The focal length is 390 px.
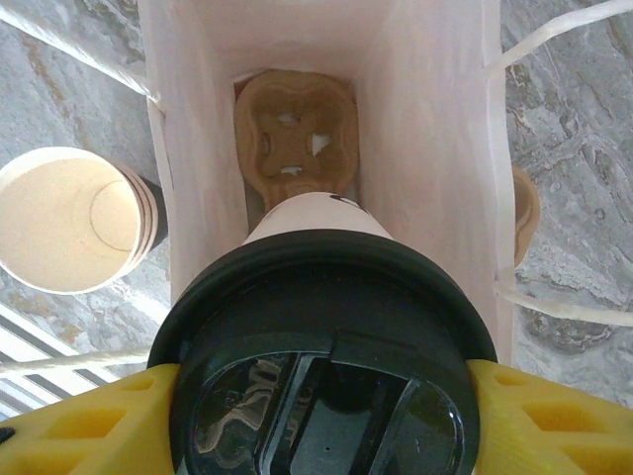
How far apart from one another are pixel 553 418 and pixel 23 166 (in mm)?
274

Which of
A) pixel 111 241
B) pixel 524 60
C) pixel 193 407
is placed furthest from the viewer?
pixel 524 60

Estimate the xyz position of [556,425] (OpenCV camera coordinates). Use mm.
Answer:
(42, 33, 68)

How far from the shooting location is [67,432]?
0.069 m

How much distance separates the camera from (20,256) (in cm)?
23.2

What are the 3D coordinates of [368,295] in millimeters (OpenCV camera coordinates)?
(10, 12, 78)

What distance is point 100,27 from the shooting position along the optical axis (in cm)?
35.1

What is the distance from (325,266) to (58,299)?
38.1 cm

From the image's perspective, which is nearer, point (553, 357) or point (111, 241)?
point (111, 241)

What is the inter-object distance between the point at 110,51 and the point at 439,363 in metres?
0.405

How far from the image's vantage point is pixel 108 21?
35.1 centimetres

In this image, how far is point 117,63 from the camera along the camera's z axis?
35.5 cm

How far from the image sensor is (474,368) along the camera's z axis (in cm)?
8.6

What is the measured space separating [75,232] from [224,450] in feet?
0.920

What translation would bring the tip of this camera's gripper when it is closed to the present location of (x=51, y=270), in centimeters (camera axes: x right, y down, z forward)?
(-17.1, -1.5, 15.1)

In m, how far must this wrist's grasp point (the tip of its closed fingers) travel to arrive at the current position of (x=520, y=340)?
0.407

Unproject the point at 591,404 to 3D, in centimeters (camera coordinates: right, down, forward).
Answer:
(5.0, 3.0, 7.0)

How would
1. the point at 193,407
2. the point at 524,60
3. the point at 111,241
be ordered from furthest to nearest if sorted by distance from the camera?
1. the point at 524,60
2. the point at 111,241
3. the point at 193,407

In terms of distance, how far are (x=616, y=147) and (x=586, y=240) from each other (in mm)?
106

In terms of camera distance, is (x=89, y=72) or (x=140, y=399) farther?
(x=89, y=72)

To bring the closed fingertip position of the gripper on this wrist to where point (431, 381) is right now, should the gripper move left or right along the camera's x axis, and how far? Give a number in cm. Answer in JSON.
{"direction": "right", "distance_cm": 2.0}

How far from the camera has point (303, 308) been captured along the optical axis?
2.89 inches

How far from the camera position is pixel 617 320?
435 millimetres

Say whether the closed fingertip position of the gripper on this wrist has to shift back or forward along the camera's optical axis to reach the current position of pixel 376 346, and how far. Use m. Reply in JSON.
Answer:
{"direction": "back", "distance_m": 0.025}

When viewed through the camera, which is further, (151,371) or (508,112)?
(508,112)

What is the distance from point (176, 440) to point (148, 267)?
326 millimetres

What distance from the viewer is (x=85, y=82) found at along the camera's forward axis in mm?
353
